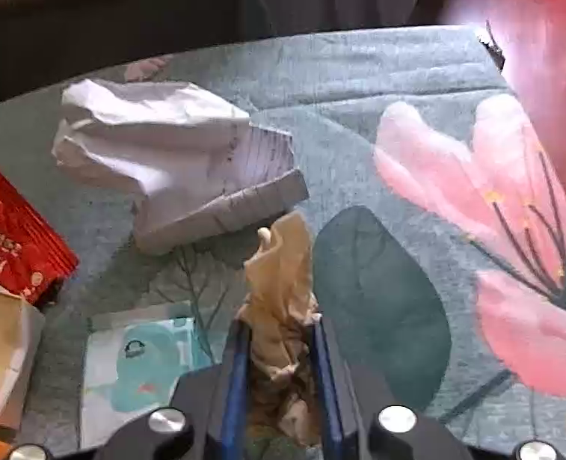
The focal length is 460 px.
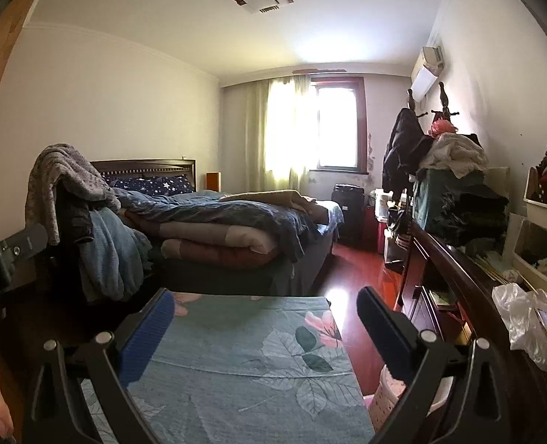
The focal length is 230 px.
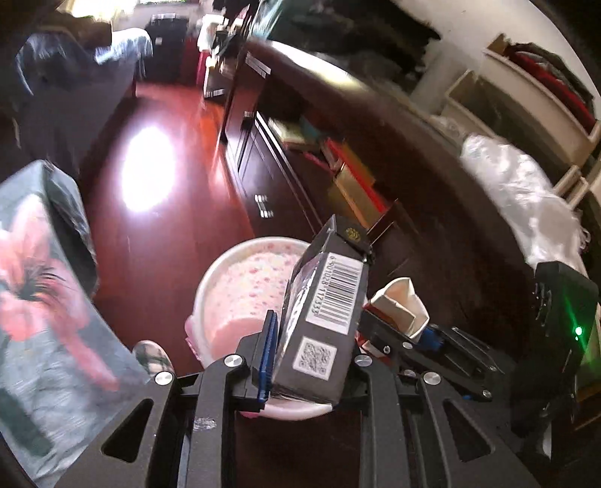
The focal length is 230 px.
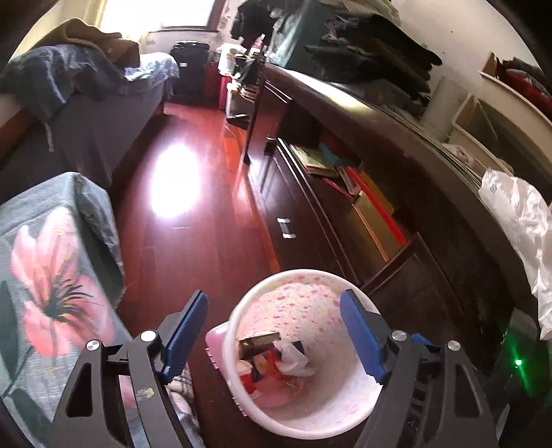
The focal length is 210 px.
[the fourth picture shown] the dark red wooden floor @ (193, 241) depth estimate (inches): 31
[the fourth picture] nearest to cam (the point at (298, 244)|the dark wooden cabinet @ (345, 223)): dark wooden cabinet @ (345, 223)
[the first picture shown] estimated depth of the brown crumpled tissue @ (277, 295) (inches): 5
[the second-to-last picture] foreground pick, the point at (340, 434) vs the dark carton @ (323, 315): dark carton @ (323, 315)
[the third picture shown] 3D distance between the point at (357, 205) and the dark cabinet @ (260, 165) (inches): 14
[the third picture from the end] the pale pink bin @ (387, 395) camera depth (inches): 14
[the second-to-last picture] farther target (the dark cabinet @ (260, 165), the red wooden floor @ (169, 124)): red wooden floor
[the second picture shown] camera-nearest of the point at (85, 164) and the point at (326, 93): point at (85, 164)
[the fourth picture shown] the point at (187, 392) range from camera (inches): 15
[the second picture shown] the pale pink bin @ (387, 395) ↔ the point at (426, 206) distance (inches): 39
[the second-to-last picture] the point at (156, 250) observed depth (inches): 26
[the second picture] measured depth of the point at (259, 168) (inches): 138
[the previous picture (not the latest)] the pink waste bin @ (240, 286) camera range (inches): 14
